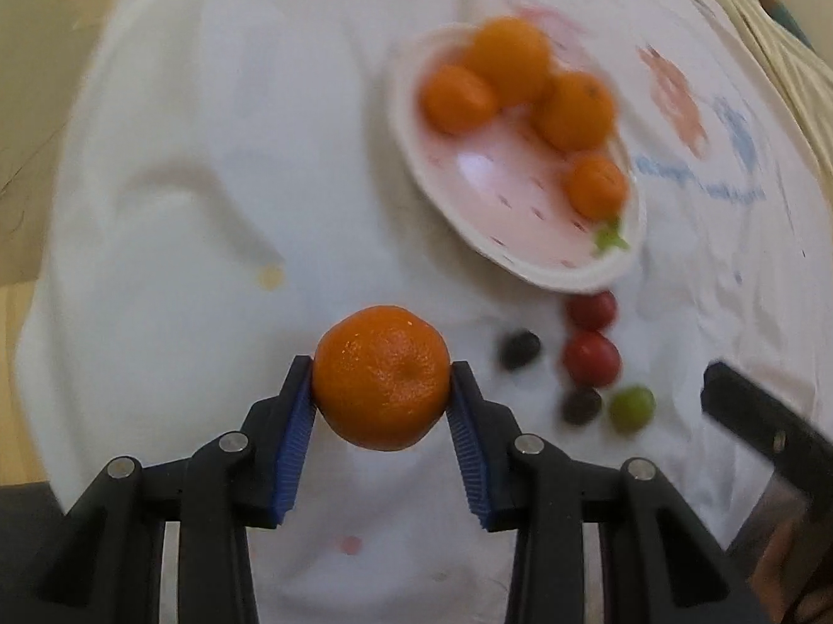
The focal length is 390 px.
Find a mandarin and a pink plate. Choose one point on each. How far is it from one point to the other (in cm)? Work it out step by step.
Mandarin: at (380, 385), depth ≈ 9.8 cm
Pink plate: at (510, 240), depth ≈ 21.6 cm
Difference across the image ≈ 8.9 cm
Depth difference = 21.6 - 9.8 = 11.8 cm
Straight-line distance = √(difference across the image² + depth difference²) = √(8.9² + 11.8²) = 14.8 cm
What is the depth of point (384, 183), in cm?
19.7
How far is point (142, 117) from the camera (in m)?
0.160
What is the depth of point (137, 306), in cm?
14.3
